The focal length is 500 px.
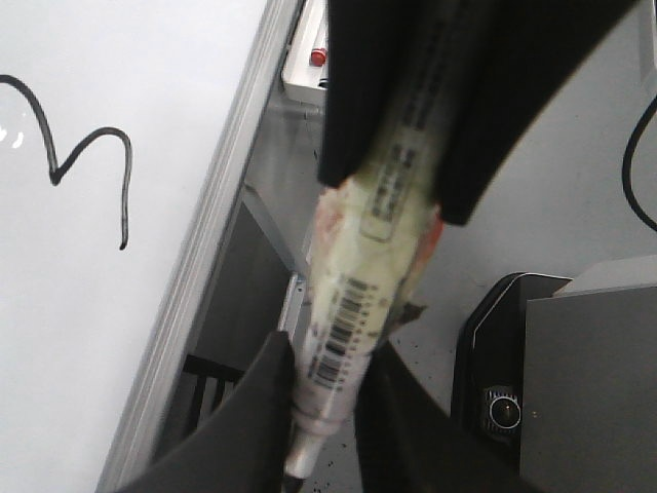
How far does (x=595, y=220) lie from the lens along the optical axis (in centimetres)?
112.7

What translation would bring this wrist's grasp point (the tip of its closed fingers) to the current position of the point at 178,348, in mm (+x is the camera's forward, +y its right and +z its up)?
(127, -72, -26)

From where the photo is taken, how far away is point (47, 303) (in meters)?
0.211

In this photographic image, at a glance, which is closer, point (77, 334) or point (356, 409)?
point (356, 409)

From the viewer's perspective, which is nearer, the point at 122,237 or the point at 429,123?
the point at 429,123

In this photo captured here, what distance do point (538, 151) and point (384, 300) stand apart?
1224 mm

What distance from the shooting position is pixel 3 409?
19.8 cm

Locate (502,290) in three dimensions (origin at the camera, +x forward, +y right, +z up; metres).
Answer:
(1.001, 0.341, -0.126)

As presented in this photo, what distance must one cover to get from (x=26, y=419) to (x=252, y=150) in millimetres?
169

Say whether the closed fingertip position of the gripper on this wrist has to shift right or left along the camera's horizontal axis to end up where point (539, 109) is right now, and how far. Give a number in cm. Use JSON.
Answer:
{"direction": "right", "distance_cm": 3.1}

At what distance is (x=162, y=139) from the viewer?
10.06 inches

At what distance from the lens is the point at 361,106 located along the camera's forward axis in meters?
0.077

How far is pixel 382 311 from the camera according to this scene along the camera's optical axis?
9.1 centimetres

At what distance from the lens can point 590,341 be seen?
0.685 m

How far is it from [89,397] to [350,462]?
845mm

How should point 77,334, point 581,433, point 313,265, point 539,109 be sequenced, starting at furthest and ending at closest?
point 581,433, point 77,334, point 313,265, point 539,109

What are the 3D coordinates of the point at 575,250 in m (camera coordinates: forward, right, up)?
(1.107, 0.534, -0.052)

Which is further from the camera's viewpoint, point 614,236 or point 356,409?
point 614,236

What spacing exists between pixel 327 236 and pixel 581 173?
1231 mm

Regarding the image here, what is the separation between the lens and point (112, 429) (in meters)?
0.225

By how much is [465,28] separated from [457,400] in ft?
3.280

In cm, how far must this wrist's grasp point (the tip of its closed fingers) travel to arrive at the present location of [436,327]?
99.8

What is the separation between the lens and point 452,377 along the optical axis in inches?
40.61

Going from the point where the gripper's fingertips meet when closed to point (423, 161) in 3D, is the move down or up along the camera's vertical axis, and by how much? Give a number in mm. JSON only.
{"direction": "up", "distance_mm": 43}

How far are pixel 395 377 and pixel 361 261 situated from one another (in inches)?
0.89

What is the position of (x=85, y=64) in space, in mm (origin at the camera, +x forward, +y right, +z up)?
(229, -109, 73)

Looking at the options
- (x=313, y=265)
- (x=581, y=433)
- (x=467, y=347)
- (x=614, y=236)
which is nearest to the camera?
(x=313, y=265)
